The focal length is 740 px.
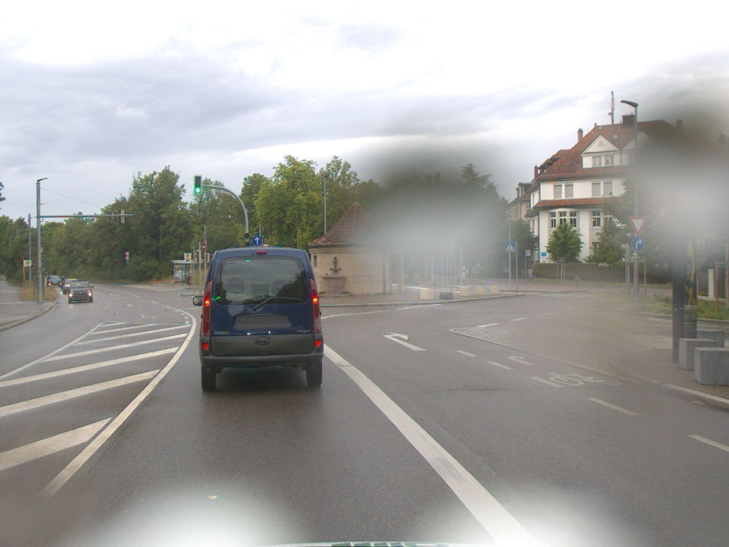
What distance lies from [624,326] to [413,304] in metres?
12.0

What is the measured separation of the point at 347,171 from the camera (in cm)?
7487

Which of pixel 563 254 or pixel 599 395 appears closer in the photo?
pixel 599 395

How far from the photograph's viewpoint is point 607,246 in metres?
77.7

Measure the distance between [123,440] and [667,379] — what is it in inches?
286

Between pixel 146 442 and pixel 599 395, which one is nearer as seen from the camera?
pixel 146 442

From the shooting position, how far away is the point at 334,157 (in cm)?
7518

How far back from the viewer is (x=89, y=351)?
16161 mm

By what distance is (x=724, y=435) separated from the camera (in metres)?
7.20

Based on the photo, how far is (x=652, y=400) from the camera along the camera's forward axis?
9.24m

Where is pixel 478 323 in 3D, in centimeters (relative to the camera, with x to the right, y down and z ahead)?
(361, 151, 2349)

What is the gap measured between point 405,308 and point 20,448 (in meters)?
24.4

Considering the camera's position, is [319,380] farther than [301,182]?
No

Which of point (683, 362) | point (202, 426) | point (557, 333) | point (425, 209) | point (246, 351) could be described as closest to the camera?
point (202, 426)

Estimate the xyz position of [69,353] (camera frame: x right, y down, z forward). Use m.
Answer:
(-6.35, 1.64, 15.70)

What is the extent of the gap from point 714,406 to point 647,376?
1929 mm

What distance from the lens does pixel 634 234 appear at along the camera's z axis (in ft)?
114

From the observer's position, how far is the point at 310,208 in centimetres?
7091

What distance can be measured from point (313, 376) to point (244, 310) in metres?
1.47

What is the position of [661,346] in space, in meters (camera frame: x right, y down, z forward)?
(6.45, 1.52, 16.13)

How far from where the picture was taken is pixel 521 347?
1552 centimetres

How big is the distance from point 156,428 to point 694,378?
749 centimetres

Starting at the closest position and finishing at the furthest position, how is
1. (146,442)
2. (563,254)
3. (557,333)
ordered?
(146,442)
(557,333)
(563,254)
